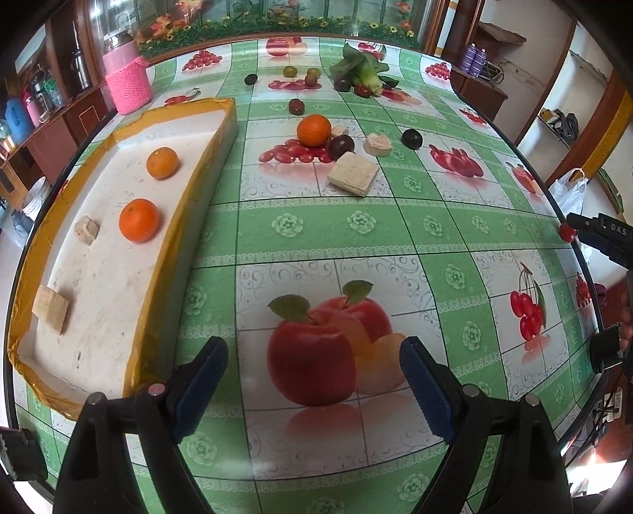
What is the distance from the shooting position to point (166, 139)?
224 mm

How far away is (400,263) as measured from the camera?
0.561 feet

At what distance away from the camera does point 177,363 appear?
0.410 feet

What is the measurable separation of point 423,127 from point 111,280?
41.2 cm

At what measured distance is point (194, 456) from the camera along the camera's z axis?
3.98 inches

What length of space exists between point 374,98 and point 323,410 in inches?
16.40

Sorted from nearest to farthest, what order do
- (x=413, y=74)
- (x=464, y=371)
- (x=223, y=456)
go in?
(x=223, y=456) → (x=464, y=371) → (x=413, y=74)

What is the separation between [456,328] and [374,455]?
10.4 centimetres

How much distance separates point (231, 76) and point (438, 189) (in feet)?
1.382

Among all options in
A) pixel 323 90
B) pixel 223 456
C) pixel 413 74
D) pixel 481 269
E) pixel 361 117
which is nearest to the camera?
pixel 223 456

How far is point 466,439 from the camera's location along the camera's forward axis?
0.045m

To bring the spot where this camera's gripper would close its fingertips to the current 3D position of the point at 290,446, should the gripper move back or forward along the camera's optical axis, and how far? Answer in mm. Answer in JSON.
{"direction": "back", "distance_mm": 18}

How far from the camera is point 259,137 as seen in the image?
0.230 m

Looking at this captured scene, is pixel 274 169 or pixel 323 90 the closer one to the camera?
pixel 274 169

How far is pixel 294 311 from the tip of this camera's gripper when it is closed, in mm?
23

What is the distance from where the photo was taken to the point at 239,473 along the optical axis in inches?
3.95

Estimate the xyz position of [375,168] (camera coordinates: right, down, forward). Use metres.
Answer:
(0.050, -0.083, 0.176)

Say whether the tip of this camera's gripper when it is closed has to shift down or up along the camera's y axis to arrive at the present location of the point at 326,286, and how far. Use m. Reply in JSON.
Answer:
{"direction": "up", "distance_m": 0.026}

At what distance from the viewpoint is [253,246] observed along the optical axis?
167mm

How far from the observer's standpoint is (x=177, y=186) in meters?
0.188

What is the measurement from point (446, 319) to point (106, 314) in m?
0.251

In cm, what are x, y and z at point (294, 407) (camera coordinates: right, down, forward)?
(-1.0, 7.7, 12.3)

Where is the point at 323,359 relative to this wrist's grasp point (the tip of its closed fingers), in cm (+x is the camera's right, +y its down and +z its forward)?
(0.7, 1.6, 0.6)

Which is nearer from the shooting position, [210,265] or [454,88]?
[210,265]

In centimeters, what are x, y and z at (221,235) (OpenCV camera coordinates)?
(-6.7, -2.7, 17.0)

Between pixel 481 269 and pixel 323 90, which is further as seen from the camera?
pixel 323 90

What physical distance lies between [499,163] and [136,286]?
0.489 meters
